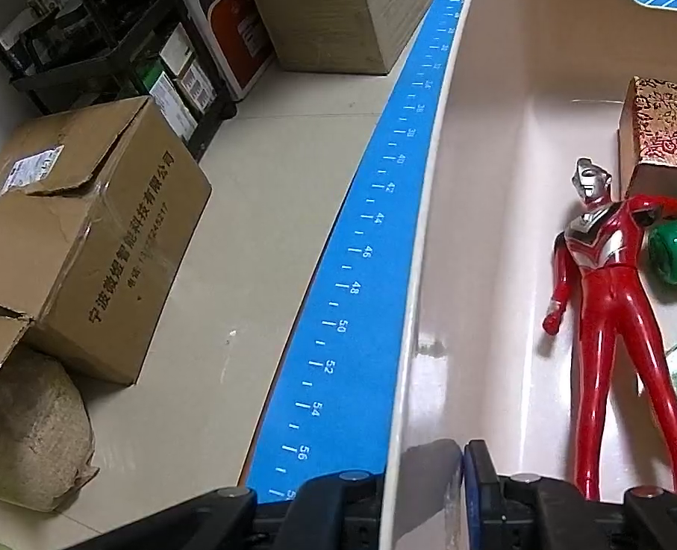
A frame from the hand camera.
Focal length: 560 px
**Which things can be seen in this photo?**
There is a red and silver toy figure, a pale bin, a patterned box, a green object, a blue surface with a printed scale, cardboard boxes, a black shelf and black gripper fingers.

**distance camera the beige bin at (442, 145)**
13.1 cm

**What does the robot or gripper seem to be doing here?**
The gripper's fingers are on either side of the pale bin's wall, so it may be about to grip the bin by its edge.

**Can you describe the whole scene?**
A black gripper reaches in from the bottom of the view, straddling the rim of a pale bin that holds a red and silver toy figure, a patterned box and a green item. Beside the bin is a blue surface marked with white numbers. Beyond it, cardboard boxes and a black shelf stand on a light tiled floor.

